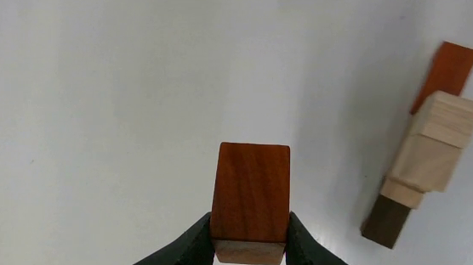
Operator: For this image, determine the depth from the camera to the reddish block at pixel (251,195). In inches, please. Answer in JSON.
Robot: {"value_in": 5.1}
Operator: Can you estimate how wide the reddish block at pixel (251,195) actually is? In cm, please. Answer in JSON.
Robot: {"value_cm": 2.9}
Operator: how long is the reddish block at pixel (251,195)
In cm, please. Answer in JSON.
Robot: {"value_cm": 5.2}
